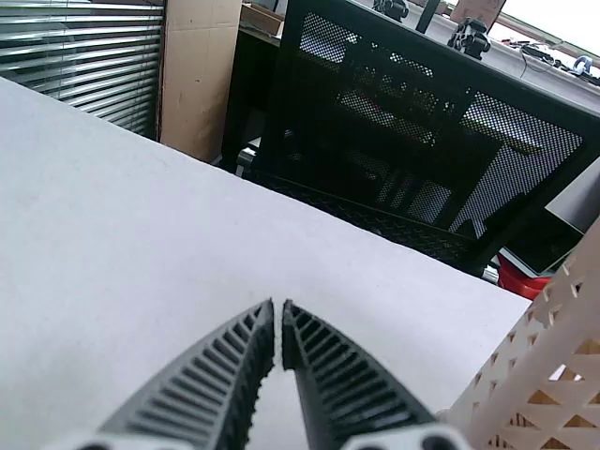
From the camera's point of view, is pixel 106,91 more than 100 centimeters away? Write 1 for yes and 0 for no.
0
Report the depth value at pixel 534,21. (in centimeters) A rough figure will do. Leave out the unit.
188
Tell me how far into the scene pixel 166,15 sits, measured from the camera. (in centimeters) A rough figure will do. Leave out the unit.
84
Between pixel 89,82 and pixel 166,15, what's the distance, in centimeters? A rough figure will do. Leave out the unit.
23
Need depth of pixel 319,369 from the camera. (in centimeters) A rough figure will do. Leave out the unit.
10
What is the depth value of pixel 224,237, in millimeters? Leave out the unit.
330
